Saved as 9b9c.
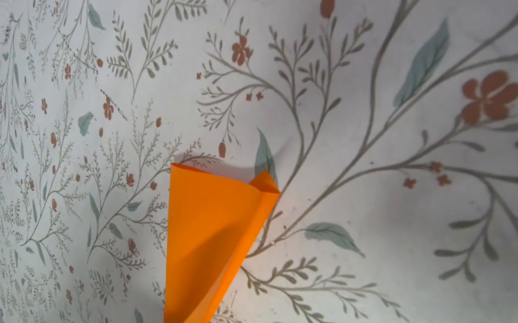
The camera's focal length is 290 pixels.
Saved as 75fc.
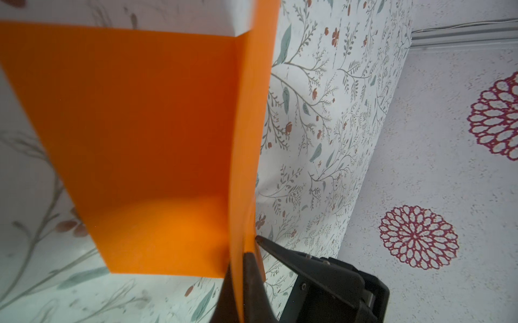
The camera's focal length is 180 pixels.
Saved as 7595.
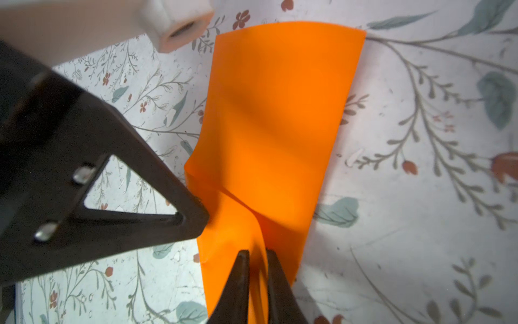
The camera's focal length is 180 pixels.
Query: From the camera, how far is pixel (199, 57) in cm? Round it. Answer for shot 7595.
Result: Approx. 16 cm
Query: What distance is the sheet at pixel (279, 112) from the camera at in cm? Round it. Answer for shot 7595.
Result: Approx. 11 cm
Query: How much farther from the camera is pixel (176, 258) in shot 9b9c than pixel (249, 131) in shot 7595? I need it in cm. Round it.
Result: 8 cm
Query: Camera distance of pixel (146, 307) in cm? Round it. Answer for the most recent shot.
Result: Approx. 13 cm
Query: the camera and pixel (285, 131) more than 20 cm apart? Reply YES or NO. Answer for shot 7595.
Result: NO
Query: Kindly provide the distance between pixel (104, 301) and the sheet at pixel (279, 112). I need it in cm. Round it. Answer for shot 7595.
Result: Approx. 20 cm
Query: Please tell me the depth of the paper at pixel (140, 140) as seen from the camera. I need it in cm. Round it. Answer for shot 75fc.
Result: Approx. 8 cm
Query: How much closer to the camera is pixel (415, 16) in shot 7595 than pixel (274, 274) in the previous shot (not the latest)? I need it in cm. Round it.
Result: 17 cm
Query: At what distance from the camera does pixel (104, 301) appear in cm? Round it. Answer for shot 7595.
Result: Approx. 15 cm
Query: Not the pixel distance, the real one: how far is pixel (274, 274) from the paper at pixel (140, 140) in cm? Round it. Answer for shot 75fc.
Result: Approx. 26 cm
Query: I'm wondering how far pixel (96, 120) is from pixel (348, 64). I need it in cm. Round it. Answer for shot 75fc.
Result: Approx. 28 cm
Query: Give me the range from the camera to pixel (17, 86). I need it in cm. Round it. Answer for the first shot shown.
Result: Approx. 36 cm
